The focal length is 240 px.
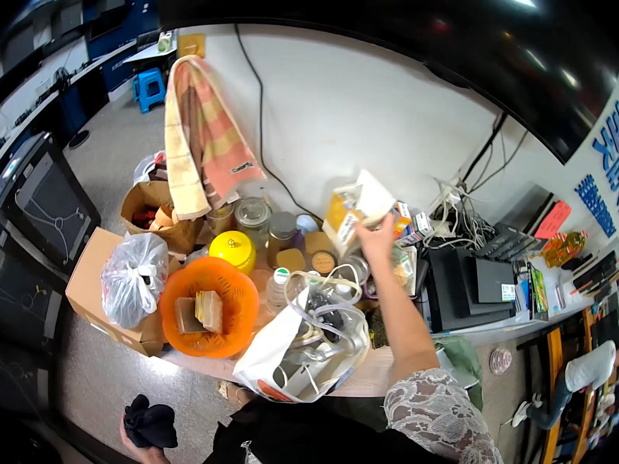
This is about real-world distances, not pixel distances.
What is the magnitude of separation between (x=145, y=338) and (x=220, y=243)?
32.6 cm

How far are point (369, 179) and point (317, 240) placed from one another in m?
0.21

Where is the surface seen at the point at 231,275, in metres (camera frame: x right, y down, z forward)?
(-0.200, 0.112, 0.582)

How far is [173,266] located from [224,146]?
0.34 metres

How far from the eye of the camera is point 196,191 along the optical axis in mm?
495

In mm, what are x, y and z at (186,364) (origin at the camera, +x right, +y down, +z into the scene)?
(-334, 360, 510)

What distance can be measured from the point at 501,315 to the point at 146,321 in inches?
41.25

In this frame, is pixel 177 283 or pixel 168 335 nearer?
pixel 168 335

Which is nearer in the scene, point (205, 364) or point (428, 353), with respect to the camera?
point (428, 353)

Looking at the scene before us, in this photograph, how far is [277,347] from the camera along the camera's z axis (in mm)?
376

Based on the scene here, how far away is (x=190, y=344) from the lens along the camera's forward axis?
1.504ft

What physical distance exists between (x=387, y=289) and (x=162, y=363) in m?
1.33

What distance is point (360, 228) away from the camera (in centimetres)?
49.2

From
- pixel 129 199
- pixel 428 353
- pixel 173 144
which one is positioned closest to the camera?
pixel 428 353

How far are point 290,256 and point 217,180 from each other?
0.849ft

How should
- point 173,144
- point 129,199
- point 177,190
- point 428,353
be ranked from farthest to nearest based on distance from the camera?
point 129,199 > point 177,190 > point 173,144 > point 428,353

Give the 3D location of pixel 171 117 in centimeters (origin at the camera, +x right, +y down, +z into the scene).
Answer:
(-26.6, -22.6, 36.7)

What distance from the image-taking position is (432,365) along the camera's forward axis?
0.33 metres

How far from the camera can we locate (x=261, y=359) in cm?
37.4

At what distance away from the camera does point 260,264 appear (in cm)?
69.4

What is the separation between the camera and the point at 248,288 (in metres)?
0.55

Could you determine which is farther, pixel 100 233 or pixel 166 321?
pixel 100 233

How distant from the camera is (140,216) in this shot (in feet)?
1.98
